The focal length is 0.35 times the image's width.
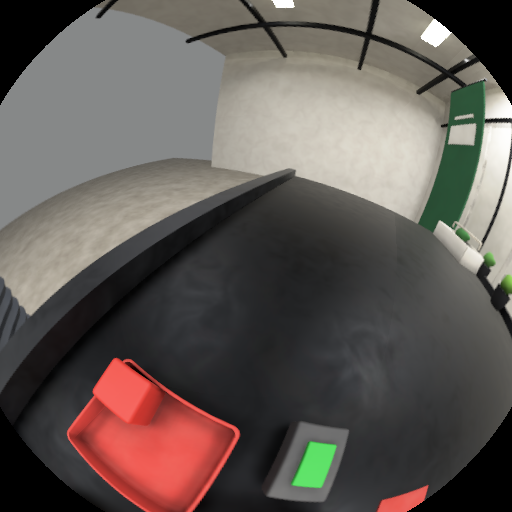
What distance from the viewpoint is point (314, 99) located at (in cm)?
325.8

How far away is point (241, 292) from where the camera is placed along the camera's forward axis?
282mm

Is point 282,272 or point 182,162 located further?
point 182,162

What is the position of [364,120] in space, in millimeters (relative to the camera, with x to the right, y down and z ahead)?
(2789, -3483, 3063)

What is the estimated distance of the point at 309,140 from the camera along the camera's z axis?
397.2 centimetres

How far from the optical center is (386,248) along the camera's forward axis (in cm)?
50.6

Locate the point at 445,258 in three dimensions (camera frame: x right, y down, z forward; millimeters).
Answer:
(1050, 14, 591)

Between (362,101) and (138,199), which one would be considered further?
(362,101)

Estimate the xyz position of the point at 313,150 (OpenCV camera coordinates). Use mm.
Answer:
(1551, -2845, 4084)

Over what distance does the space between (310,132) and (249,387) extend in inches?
206.38

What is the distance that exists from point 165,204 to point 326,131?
426.1 cm

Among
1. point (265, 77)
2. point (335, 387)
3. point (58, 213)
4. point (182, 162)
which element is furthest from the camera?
point (182, 162)

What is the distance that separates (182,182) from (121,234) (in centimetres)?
232.2

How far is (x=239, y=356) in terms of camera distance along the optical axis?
0.195 meters

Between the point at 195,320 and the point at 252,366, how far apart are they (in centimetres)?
9.9

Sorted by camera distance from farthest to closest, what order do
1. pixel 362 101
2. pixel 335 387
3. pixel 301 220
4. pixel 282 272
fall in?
pixel 362 101
pixel 301 220
pixel 282 272
pixel 335 387

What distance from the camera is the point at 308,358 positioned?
0.201 meters

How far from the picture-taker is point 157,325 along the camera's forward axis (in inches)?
8.12

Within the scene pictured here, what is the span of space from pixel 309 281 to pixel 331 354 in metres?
0.147

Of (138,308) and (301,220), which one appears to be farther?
(301,220)

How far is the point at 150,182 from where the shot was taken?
3.454 m

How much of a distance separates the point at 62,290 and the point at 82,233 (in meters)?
2.484

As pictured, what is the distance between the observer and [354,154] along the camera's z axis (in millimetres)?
3690
